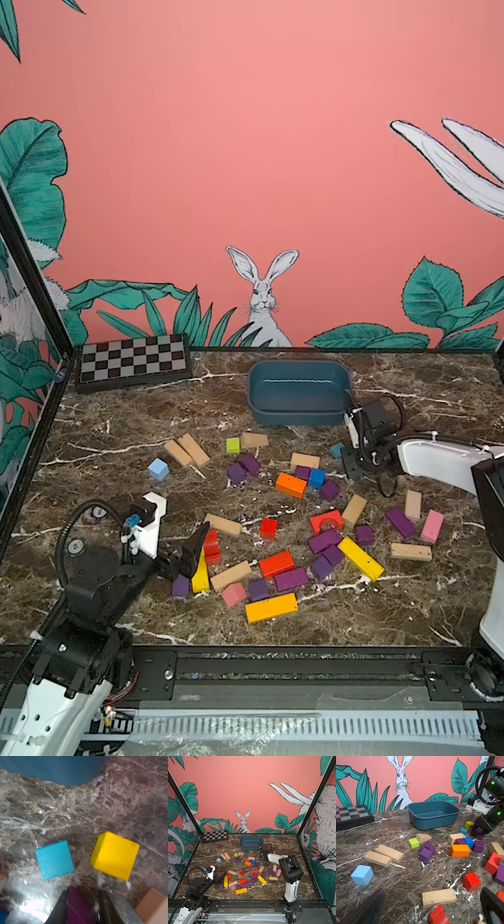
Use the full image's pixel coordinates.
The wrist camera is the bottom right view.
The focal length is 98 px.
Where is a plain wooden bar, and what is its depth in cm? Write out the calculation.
Position in the image: (439, 897)
Edges: (422, 900), (455, 894)
Apparent size = √((455 - 422)² + (900 - 894)²) = 34 px
Physical size ≈ 7.4 cm
Distance from the camera = focal length · physical size / apparent size = 98 · 7.4 / 34 = 21.3 cm
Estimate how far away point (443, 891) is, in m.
0.22
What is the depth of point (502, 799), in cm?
30.0
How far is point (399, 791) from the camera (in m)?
0.56
